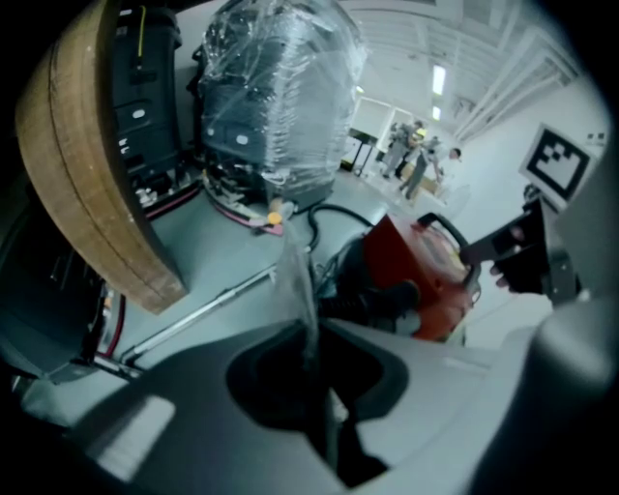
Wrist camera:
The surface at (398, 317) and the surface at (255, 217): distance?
619 millimetres.
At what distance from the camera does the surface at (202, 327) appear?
358 millimetres.
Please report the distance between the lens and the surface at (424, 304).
125 millimetres.
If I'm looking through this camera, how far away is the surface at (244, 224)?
676 millimetres.
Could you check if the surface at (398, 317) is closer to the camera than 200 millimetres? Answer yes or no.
Yes.
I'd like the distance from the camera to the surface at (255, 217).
609 millimetres.
